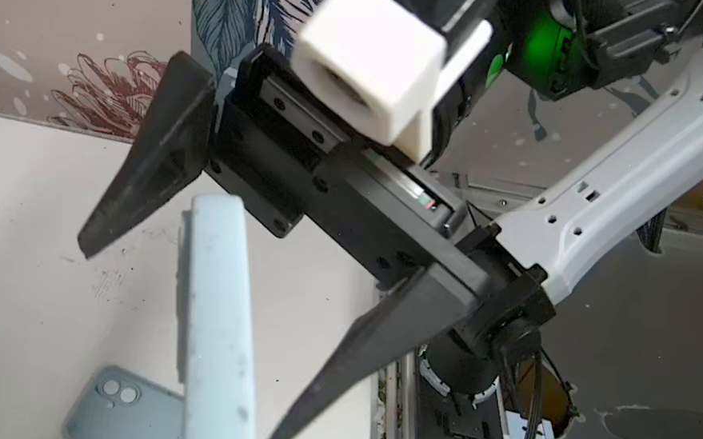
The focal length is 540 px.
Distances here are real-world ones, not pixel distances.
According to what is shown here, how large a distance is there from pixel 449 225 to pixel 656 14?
0.484 feet

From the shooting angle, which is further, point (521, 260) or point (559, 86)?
point (521, 260)

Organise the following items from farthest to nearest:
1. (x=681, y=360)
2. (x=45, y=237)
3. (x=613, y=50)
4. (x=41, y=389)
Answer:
(x=681, y=360) > (x=45, y=237) > (x=41, y=389) > (x=613, y=50)

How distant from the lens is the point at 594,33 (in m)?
0.27

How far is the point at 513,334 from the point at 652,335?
0.935 ft

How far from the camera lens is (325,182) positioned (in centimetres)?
20.9

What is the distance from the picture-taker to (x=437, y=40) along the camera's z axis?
137 millimetres

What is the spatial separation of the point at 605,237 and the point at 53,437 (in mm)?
450

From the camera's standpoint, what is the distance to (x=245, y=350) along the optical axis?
7.5 cm

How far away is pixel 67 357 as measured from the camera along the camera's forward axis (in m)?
0.46

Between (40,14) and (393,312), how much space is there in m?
0.70

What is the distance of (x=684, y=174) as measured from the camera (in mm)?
440

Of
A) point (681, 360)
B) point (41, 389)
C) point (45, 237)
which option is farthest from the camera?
point (681, 360)

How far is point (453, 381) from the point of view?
51.7cm

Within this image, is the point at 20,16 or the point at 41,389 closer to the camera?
the point at 41,389

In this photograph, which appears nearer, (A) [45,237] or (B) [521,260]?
(B) [521,260]

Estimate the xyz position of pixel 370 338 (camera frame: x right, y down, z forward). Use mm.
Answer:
(4, 38, 189)

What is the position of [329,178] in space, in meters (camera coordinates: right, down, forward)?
(-0.010, -0.014, 0.205)

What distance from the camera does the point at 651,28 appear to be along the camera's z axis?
0.928 feet

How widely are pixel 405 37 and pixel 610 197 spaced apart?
1.128 ft

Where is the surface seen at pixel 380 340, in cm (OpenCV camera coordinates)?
(0.8, 3.8, 19.0)

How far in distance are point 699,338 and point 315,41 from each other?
0.66 metres

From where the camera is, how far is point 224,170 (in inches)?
9.52
